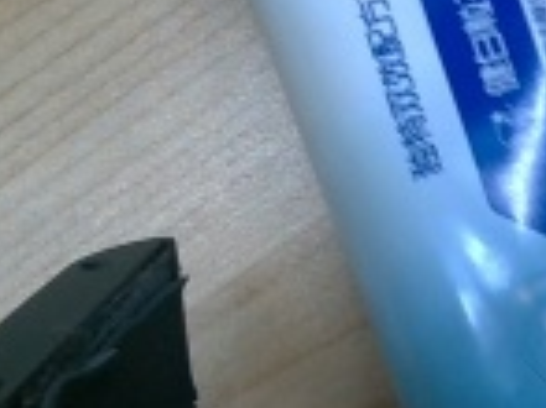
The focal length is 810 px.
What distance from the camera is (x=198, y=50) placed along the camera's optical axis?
125 mm

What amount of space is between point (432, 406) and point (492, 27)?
4.3 centimetres

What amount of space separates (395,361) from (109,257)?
0.113ft

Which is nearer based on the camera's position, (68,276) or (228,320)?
(68,276)

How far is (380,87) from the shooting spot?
92 millimetres

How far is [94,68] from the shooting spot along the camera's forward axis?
0.419 feet

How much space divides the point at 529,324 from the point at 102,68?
0.245 ft

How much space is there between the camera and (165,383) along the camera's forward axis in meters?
0.093

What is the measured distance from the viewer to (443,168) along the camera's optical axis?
0.088 metres

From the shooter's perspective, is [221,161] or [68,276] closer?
[68,276]

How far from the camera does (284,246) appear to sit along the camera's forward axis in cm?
12.1

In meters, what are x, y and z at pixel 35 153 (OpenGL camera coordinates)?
(-0.033, 0.007, -0.129)

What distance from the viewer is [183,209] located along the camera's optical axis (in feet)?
0.407

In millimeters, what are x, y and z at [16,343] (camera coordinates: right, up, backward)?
(-23, -13, -78)

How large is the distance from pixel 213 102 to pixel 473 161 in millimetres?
48

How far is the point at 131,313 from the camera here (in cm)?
8.8
